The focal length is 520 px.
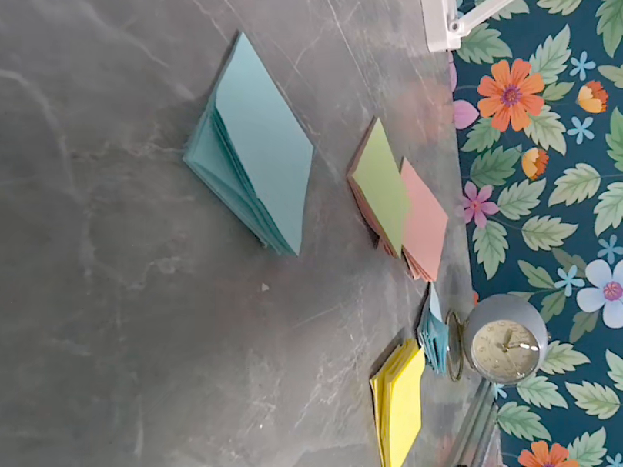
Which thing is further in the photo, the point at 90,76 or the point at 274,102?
the point at 274,102

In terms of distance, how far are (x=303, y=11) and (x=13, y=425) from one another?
248 mm

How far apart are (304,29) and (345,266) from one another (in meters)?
0.139

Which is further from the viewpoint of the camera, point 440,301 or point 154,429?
point 440,301

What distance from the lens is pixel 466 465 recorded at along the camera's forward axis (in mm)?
544

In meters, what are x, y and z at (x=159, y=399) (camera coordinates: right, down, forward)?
(-0.053, 0.057, 0.198)

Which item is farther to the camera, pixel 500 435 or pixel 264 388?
pixel 500 435

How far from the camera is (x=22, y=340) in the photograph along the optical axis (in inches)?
6.26

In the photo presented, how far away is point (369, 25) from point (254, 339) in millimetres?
266

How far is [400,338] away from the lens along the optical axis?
1.357ft

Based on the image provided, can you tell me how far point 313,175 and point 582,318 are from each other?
20.60 inches

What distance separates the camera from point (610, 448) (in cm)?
66.1

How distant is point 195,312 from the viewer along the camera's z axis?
0.217 metres

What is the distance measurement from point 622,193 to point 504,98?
7.58 inches

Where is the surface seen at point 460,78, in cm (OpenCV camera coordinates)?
(20.7, -19.9, 69.0)

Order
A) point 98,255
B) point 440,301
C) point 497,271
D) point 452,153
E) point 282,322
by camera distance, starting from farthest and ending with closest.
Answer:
1. point 497,271
2. point 452,153
3. point 440,301
4. point 282,322
5. point 98,255

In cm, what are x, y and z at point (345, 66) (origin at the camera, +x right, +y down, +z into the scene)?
(2.5, -10.8, 36.1)

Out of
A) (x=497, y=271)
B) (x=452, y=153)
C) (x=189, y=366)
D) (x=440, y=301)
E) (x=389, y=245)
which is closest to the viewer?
(x=189, y=366)

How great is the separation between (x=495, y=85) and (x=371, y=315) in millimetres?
438

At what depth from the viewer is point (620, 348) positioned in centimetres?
63.6

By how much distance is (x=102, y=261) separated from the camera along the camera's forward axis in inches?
7.20

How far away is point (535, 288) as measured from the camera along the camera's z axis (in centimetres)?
68.1

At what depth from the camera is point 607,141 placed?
61.0cm
